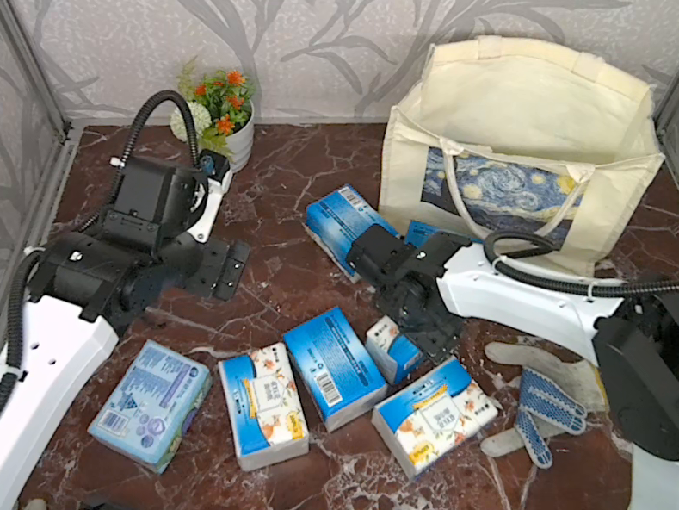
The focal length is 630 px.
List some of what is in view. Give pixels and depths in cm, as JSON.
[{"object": "orange floral tissue pack", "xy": [427, 417], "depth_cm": 80.1}]
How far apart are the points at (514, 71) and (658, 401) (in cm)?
59.6
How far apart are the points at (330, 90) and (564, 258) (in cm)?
52.4
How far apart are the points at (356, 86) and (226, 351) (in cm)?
55.2
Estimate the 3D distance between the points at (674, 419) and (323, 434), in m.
0.492
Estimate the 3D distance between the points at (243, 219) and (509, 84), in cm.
49.1
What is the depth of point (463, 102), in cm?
99.1
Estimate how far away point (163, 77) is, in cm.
118.4
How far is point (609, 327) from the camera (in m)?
0.501
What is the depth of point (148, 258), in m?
0.542
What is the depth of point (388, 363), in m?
0.850
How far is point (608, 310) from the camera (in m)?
0.517
